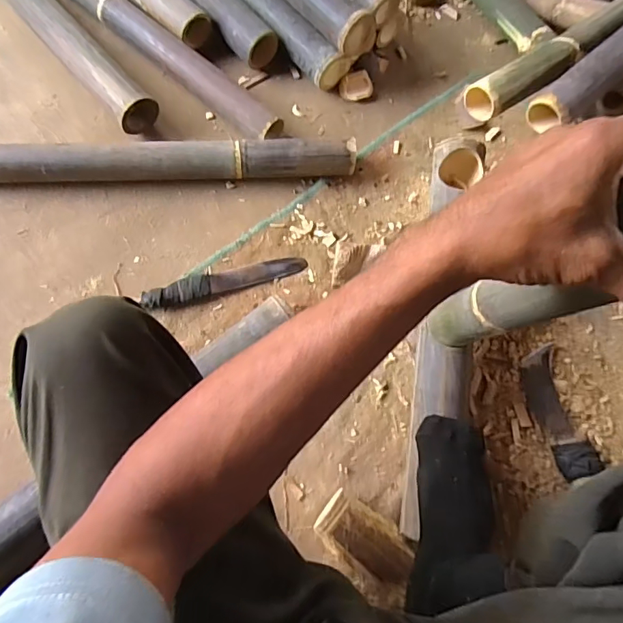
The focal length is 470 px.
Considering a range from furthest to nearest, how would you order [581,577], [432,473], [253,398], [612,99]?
[612,99]
[432,473]
[581,577]
[253,398]

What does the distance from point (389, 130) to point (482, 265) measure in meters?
0.649

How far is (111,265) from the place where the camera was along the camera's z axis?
722mm

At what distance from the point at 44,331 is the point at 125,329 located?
5.8cm

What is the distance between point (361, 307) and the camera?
0.271 meters

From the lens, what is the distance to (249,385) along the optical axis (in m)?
0.278

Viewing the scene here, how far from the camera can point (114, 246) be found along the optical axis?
731 millimetres

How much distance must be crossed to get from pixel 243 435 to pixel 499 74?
703 mm

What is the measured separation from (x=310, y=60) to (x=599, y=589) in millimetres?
808

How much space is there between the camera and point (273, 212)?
0.771 metres

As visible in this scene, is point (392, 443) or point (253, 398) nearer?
point (253, 398)

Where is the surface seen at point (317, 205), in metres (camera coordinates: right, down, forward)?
(0.008, -0.179, 0.778)

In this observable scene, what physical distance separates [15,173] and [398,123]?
65.5cm

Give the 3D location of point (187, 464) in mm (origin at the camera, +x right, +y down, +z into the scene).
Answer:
(-70, 84, 267)

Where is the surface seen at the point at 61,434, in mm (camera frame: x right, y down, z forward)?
(-178, 87, 330)

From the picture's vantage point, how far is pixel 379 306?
269 mm

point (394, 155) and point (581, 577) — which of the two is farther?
point (394, 155)

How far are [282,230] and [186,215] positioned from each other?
16.3 cm

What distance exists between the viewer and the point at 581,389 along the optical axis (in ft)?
2.381

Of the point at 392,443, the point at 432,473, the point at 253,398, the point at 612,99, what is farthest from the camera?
the point at 612,99

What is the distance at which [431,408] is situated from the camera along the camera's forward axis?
0.617 m

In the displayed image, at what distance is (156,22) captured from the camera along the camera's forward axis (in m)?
0.798

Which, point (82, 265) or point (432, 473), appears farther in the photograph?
point (82, 265)
